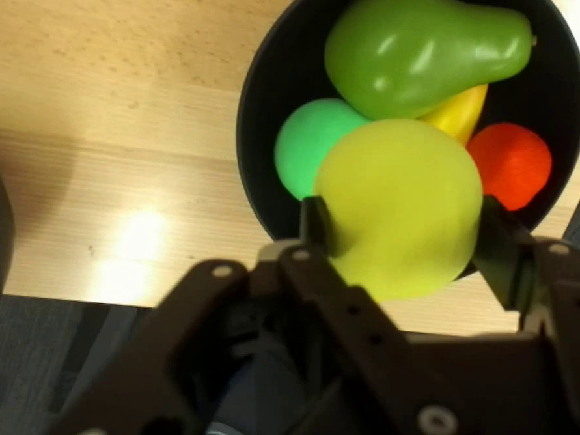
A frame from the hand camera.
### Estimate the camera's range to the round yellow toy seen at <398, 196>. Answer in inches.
Depth: 5.8 inches.

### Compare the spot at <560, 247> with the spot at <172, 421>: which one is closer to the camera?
Should be the spot at <172, 421>.

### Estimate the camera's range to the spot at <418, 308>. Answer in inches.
Approximately 14.1 inches.

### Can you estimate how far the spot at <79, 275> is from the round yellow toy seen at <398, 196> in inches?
approx 10.7 inches

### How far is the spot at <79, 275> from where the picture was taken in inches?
13.7 inches from the camera.

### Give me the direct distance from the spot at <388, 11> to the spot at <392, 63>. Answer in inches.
They're about 0.9 inches apart.

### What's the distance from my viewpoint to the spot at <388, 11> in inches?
Roughly 8.2 inches from the viewpoint.

